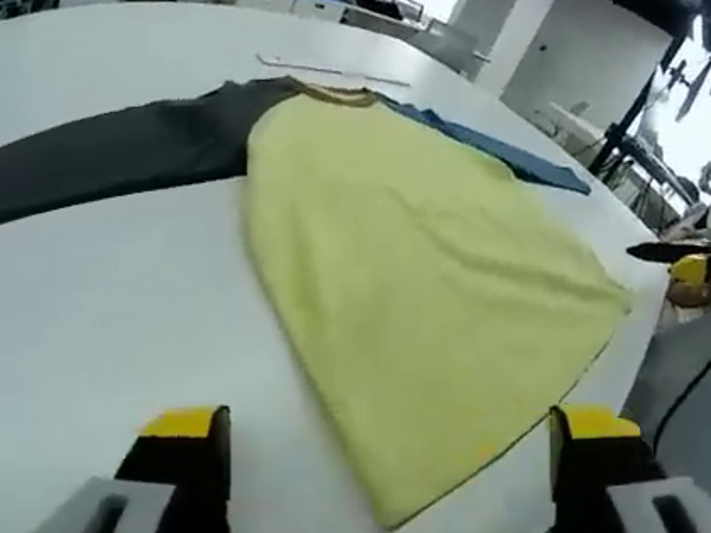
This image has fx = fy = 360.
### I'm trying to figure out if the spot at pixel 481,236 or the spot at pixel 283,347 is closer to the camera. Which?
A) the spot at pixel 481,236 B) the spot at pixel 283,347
B)

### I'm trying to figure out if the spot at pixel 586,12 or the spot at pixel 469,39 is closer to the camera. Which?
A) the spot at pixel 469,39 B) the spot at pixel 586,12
A)

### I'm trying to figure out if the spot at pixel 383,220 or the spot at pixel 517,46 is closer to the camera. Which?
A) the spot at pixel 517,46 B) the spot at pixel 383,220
B)

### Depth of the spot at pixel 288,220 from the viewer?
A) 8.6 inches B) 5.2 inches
A)

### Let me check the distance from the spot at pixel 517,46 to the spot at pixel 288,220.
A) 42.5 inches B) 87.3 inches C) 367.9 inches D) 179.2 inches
D)

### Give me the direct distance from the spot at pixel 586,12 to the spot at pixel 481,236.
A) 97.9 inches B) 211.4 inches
B)

